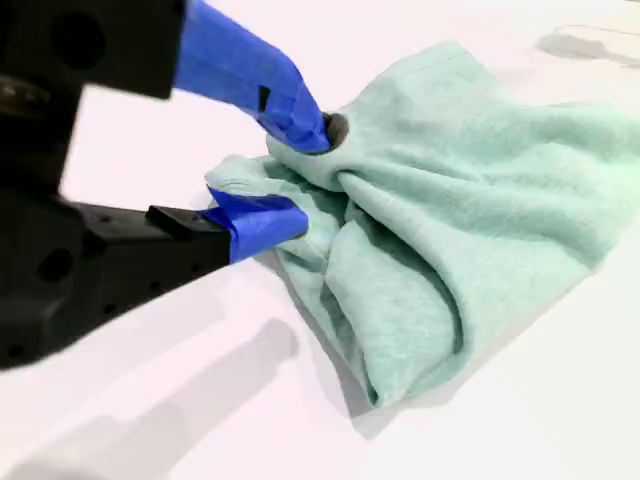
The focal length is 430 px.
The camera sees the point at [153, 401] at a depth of 12 centimetres.
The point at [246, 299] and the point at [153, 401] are 4 centimetres apart.
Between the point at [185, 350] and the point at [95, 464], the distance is 3 centimetres.
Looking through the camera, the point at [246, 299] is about 14 centimetres away.
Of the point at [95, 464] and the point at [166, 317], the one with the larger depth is the point at [166, 317].
